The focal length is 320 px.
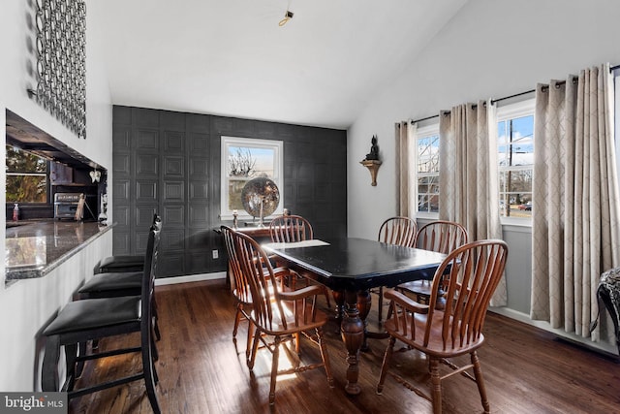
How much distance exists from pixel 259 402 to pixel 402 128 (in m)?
3.46

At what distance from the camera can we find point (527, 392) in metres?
1.89

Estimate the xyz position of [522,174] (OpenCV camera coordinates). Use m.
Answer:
(2.02, -0.31, 3.07)

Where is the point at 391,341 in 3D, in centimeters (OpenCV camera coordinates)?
(47, 77, 184)

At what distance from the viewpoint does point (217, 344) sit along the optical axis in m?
2.50

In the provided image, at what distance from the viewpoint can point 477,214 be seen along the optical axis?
3.22 metres

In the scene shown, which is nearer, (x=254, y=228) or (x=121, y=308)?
(x=121, y=308)

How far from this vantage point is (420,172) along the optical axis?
164 inches

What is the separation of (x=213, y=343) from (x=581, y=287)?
2.82 metres

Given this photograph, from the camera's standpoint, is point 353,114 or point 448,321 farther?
point 353,114

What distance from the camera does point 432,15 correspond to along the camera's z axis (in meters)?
3.49

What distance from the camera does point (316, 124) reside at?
511 cm

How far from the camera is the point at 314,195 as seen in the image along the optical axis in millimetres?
5176

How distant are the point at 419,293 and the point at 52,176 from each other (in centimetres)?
321

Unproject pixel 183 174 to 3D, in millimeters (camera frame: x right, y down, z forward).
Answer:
(-1669, -435, 4273)

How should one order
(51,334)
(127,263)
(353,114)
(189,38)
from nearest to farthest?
(51,334) → (127,263) → (189,38) → (353,114)

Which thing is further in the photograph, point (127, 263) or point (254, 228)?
point (254, 228)

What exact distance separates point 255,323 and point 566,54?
3128 mm

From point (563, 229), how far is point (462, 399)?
5.51ft

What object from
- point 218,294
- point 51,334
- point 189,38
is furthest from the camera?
point 218,294

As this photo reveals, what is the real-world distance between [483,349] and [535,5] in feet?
9.55

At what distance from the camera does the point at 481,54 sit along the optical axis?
3.26 metres

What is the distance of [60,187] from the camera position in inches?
117
